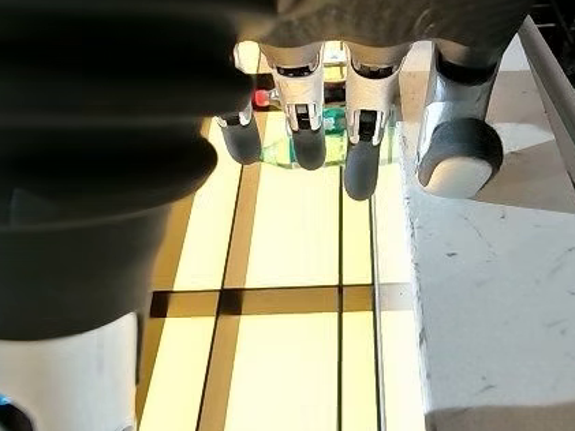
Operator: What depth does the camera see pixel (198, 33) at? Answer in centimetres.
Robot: 5.5 centimetres
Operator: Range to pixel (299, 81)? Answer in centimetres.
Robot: 13.5 centimetres
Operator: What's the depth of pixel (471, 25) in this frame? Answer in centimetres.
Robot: 7.2 centimetres
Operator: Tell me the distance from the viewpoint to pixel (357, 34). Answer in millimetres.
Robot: 74 millimetres
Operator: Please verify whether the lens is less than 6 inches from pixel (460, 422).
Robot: yes
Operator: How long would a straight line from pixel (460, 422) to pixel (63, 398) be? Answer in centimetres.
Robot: 7.1 centimetres
